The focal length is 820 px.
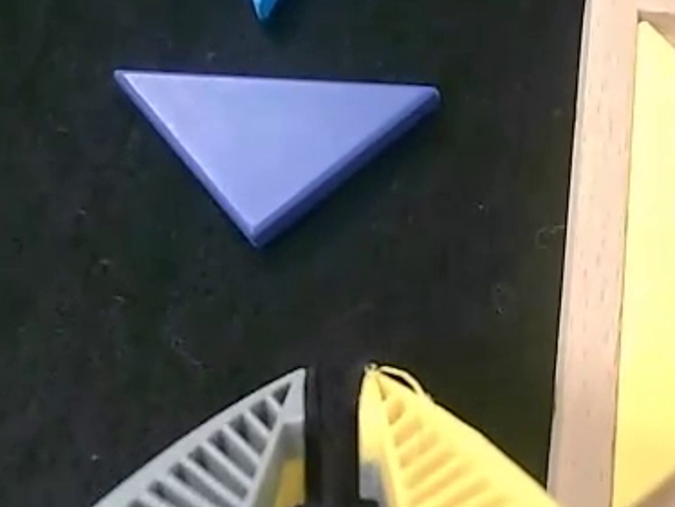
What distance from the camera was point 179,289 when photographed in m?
0.162

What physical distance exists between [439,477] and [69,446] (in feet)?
0.263

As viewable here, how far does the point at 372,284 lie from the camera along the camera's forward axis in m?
0.159

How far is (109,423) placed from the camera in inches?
6.14

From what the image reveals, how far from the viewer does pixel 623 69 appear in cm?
16.3

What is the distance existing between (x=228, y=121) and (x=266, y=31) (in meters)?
0.027

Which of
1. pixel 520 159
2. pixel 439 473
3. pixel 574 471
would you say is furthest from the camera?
pixel 520 159

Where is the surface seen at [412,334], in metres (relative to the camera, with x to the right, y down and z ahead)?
(0.014, 0.015, 0.156)

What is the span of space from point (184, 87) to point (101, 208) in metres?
0.030

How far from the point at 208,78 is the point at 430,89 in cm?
4.4

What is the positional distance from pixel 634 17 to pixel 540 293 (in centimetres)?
6.0

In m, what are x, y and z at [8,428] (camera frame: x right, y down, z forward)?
(-0.063, 0.033, 0.157)

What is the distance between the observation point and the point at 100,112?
6.85 inches

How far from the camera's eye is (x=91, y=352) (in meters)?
0.160

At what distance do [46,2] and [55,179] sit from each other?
4.2 cm

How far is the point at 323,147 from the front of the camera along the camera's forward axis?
158 millimetres

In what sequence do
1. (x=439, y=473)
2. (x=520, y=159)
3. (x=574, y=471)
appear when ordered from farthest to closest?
(x=520, y=159) → (x=574, y=471) → (x=439, y=473)

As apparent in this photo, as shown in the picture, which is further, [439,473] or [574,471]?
[574,471]

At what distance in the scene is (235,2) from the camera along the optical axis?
17.9 centimetres

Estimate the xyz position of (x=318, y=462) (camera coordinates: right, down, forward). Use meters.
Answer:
(-0.003, 0.038, 0.150)

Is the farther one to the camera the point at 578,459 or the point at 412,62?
the point at 412,62

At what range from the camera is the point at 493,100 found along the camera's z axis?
16.7cm

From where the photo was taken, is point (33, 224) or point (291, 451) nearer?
point (291, 451)
